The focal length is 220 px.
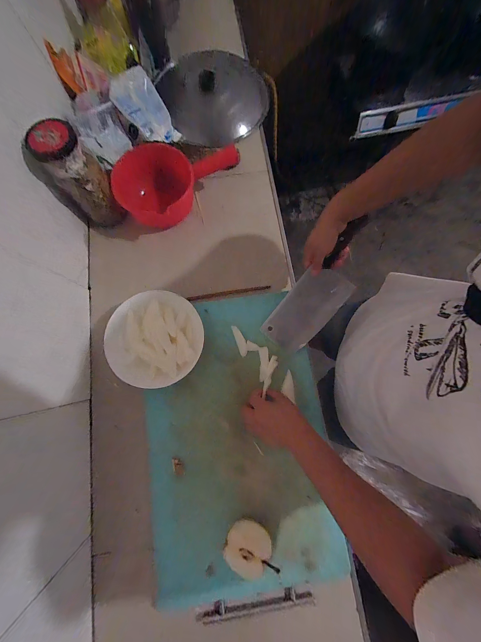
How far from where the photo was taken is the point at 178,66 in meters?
0.616

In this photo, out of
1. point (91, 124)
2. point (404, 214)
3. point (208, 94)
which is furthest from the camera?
point (208, 94)

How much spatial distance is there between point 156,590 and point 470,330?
63.1 cm

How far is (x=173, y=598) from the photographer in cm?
38.8

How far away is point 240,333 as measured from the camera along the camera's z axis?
0.484m

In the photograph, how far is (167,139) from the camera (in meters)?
0.557

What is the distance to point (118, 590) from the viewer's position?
39.8 cm

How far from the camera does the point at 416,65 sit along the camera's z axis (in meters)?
0.945

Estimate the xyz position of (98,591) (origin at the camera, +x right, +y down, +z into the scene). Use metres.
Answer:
(-0.253, 0.484, 0.395)

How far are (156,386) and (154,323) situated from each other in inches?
4.95

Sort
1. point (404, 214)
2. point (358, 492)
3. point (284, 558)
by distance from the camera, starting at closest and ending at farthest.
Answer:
point (358, 492) → point (404, 214) → point (284, 558)

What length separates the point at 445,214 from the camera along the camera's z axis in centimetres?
35.1

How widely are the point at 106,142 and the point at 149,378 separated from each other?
562 millimetres

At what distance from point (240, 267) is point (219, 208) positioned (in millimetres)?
152

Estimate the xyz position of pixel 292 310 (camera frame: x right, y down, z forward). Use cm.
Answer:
(10.9, -2.2, 46.0)

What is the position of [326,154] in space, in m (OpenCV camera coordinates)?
(0.472, -0.915, 1.214)

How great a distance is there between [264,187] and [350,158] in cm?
105.3

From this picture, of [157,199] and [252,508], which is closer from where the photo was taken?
[252,508]

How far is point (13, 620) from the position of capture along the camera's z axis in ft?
0.912

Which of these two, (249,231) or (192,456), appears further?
(249,231)

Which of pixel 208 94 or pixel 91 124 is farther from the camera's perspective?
pixel 208 94

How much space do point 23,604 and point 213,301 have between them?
517mm

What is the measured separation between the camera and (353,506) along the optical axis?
1.012ft
